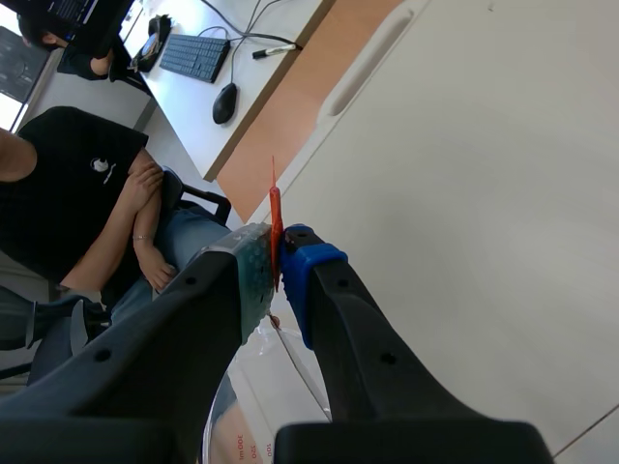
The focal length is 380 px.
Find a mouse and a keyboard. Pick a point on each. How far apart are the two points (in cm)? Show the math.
Mouse: pixel (224, 105), depth ≈ 84.4 cm
Keyboard: pixel (194, 57), depth ≈ 105.0 cm
Difference in the image plane ≈ 24.5 cm
Depth difference = 105.0 − 84.4 = 20.6 cm
Distance = √(difference in the image plane² + depth difference²) = √(24.5² + 20.6²) = 32.0 cm
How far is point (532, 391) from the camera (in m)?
0.18
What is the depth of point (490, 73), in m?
0.24
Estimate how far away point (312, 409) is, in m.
0.26
